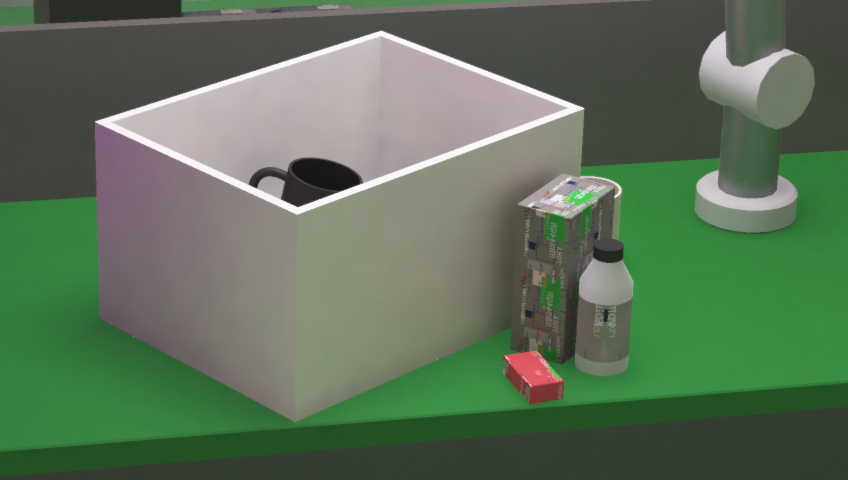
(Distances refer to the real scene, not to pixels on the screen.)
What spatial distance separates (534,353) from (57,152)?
2.500 ft

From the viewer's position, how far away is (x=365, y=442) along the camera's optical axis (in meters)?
2.579

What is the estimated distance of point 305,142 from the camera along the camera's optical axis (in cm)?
287.3

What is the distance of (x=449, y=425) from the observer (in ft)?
8.504

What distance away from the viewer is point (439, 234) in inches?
103.43

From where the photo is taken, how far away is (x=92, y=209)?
118.07 inches

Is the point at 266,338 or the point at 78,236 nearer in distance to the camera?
the point at 266,338

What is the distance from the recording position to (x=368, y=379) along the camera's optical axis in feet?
8.597

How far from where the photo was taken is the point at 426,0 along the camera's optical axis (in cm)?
622.3

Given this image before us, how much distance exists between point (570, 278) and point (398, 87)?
1.224 feet

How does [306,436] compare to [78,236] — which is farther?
[78,236]

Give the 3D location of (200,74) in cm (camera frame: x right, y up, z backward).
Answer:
(-26.5, 19.6, -314.5)

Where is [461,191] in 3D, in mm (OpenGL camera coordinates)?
(37, 48, -2630)

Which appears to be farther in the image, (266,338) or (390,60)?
(390,60)

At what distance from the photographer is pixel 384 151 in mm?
2956

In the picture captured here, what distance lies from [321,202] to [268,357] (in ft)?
0.564

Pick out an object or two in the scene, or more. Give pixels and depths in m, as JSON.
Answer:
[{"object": "bottle", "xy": [604, 312], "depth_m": 2.637}]

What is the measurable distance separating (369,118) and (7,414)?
0.591 metres
